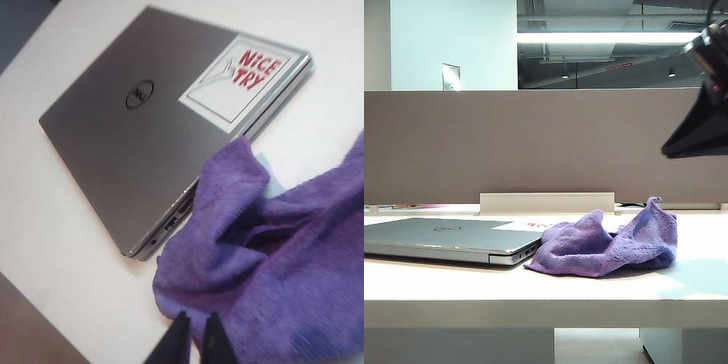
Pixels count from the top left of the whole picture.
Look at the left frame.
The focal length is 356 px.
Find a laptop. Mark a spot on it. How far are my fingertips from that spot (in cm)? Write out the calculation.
Where the fingertips would meet: pixel (199, 326), depth ~ 9.6 cm
Laptop: pixel (134, 133), depth ~ 36.6 cm
Ahead = object depth - fingertip depth = 36.6 - 9.6 = 27.0 cm
Right of the fingertips ~ -9.2 cm
Down from the fingertips ~ -9.3 cm
Total distance = sqrt(ahead**2 + right**2 + down**2) = sqrt(27.0**2 + (-9.2)**2 + (-9.3)**2) = 30.0 cm
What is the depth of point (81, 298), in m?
0.316
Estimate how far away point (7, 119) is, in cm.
62.1
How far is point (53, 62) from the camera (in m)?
0.646
